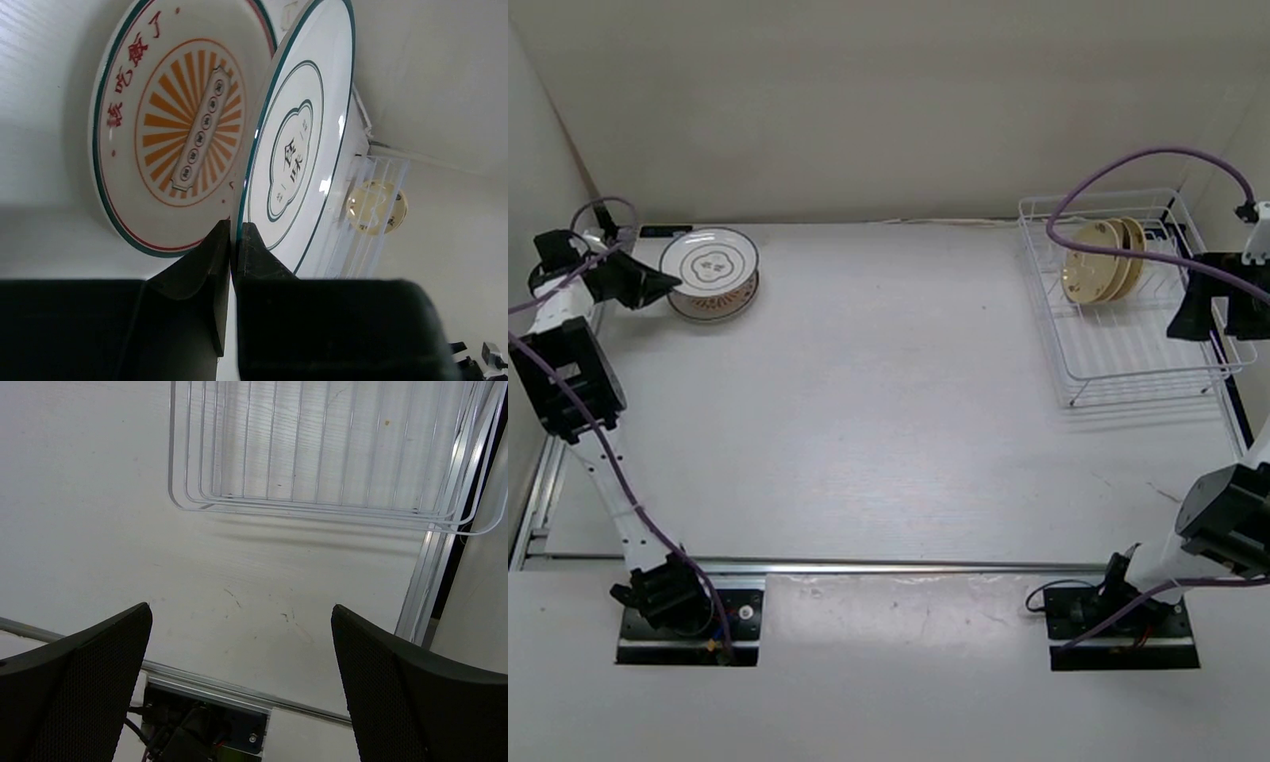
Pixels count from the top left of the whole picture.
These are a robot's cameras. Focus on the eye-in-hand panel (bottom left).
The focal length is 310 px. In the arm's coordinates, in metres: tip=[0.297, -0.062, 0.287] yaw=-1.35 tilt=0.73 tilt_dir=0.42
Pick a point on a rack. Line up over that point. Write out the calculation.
Rack: pixel (318, 500)
Where the gripper would land: (286, 552)
Gap right in the image ≈ 0.039 m
Gap up in the image ≈ 0.068 m
Image right, in the arm's axes = (cos(yaw), sin(yaw)) = (cos(-1.35), sin(-1.35)) = (0.219, -0.976)
Image up, in the arm's axes = (-sin(yaw), cos(yaw)) = (0.976, 0.219)
Move = gap right × image right + gap up × image up = 0.039 × (0.219, -0.976) + 0.068 × (0.976, 0.219) = (0.075, -0.023) m
Target = tip + move = (0.297, -0.062) + (0.075, -0.023) = (0.372, -0.085) m
Length of the move = √(0.075² + (-0.023)²) = 0.078 m
Already lined up (within 0.02 m)? 0.078 ≥ 0.02, so no
